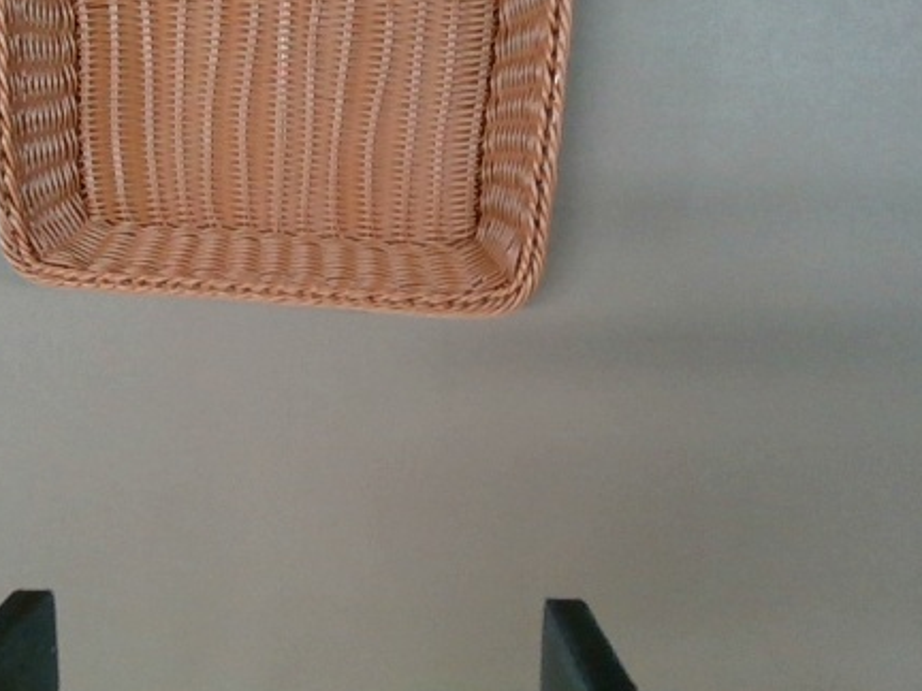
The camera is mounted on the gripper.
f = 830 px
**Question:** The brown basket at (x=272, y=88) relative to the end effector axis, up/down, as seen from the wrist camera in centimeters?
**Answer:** Moving 18.9cm up aligns it.

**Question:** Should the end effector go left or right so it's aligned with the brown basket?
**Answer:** Easy: left.

